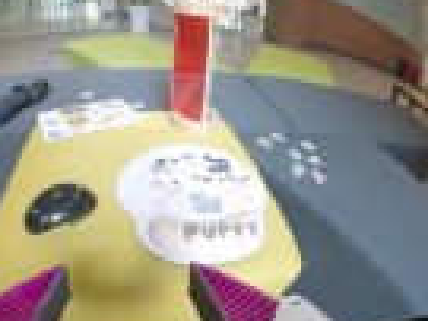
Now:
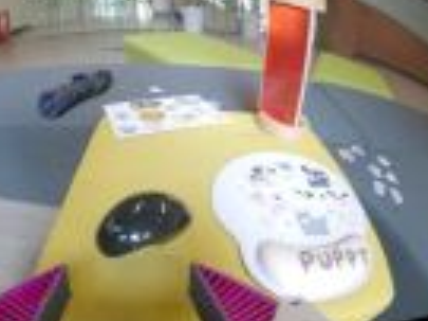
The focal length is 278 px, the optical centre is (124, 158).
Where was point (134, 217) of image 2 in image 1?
[52, 203]
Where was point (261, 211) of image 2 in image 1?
[158, 194]
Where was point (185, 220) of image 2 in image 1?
[93, 204]
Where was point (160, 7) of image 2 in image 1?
[108, 7]
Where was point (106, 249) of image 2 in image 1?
[31, 229]
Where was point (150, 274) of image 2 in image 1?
[64, 246]
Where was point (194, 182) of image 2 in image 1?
[105, 174]
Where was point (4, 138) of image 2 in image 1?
out of view
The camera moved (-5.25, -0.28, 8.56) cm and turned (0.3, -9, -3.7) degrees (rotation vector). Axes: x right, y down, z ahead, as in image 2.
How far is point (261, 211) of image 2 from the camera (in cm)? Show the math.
Match in image 1: (158, 194)
Lens distortion: too large to triangulate
Depth ≈ 28.6 cm
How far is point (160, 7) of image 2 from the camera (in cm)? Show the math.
Match in image 1: (108, 7)
Lens distortion: too large to triangulate
Depth ≈ 473.1 cm
